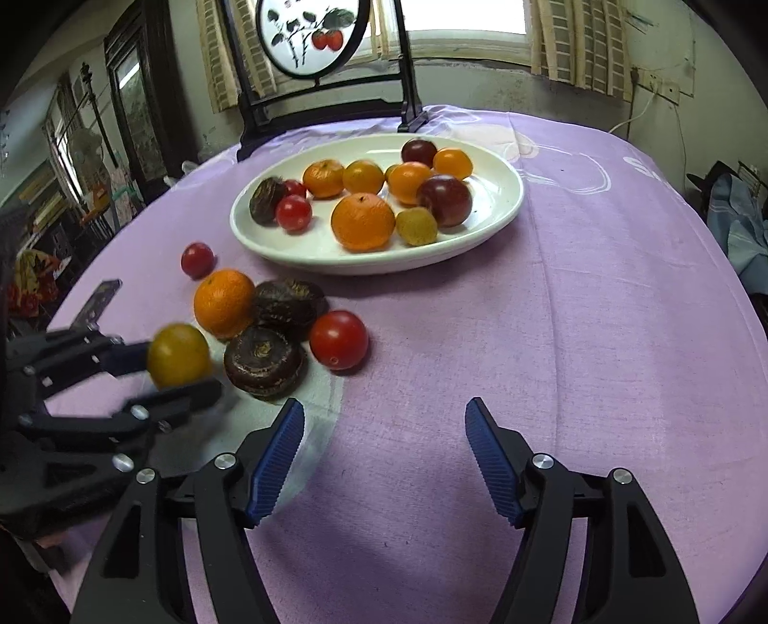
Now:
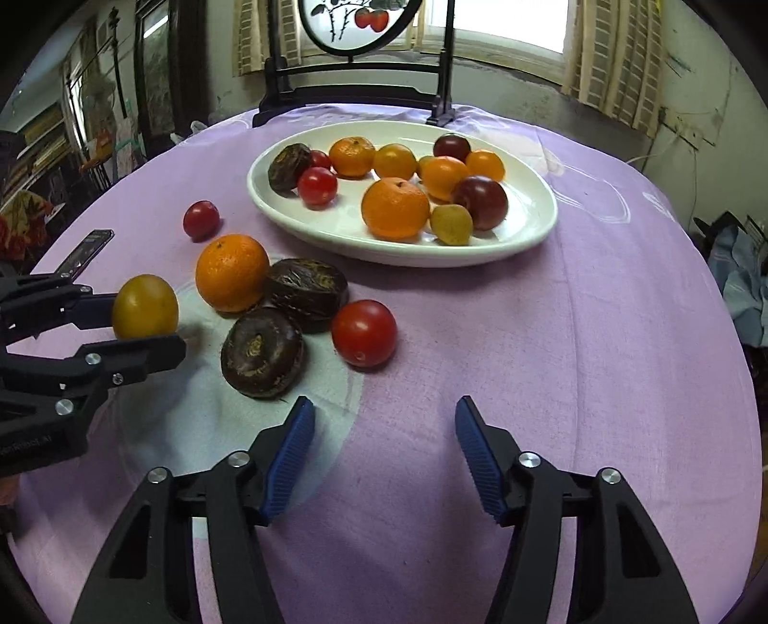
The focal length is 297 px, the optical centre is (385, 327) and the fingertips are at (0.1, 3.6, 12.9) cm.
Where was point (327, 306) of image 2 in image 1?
[306, 318]
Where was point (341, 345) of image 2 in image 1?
[318, 353]
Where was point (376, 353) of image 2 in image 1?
[349, 356]
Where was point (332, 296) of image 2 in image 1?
[308, 310]
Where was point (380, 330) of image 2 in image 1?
[350, 335]
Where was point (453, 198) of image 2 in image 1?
[418, 201]
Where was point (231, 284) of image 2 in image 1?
[223, 314]
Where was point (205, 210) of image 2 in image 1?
[199, 251]
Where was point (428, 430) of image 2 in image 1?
[402, 420]
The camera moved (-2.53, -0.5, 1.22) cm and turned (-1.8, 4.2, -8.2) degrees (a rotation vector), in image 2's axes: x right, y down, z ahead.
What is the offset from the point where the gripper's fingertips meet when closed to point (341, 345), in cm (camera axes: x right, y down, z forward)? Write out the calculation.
Same point in image 1: (318, 353)
Lens distortion: small
Without the rotation = (318, 353) rotated by (1.8, -4.2, 8.2) degrees = (292, 333)
Disparity in x = 292 - 341 = -49 px
Pixels from centre = 292 - 385 = -93 px
Depth = (focal length * move right - pixels from centre * move ahead) / disparity = (297 * (-2.53) - (-93) * 1.22) / (-49) = (-751.41 - (-113.46)) / (-49) = -637.95 / (-49) = 13.0 cm
Right of the camera = (x - centre x) * depth / focal length = (341 - 385) * 13.0 / 297 = -1.9 cm
Down from the camera = (y - centre y) * depth / focal length = (345 - 327) * 13.0 / 297 = 0.8 cm
Offset = (right, down, depth) - fingertips = (-1.9, 0.8, 13.0) - (0.1, 3.6, 12.9) = (-2.0, -2.8, 0.1) cm
Between the fingers? no
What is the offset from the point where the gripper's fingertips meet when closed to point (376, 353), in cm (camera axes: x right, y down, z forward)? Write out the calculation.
Same point in image 1: (349, 356)
Lens distortion: small
Without the rotation = (349, 356) rotated by (1.8, -4.2, 8.2) degrees = (324, 340)
Disparity in x = 324 - 376 = -52 px
Pixels from centre = 324 - 385 = -61 px
Depth = (focal length * move right - pixels from centre * move ahead) / disparity = (297 * (-2.53) - (-61) * 1.22) / (-52) = (-751.41 - (-74.42)) / (-52) = -676.99 / (-52) = 13.0 cm
Right of the camera = (x - centre x) * depth / focal length = (376 - 385) * 13.0 / 297 = -0.4 cm
Down from the camera = (y - centre y) * depth / focal length = (353 - 327) * 13.0 / 297 = 1.1 cm
Offset = (right, down, depth) - fingertips = (-0.4, 1.1, 13.0) - (0.1, 3.6, 12.9) = (-0.5, -2.5, 0.1) cm
Between the fingers? no
